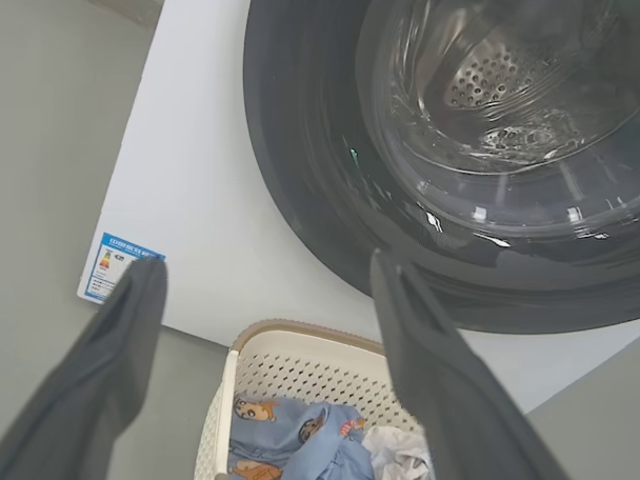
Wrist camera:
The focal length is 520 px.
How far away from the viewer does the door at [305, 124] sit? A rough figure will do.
Approximately 15 inches.
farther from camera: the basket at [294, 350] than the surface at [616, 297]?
Yes.
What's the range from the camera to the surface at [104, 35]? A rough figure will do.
Approximately 35 inches.
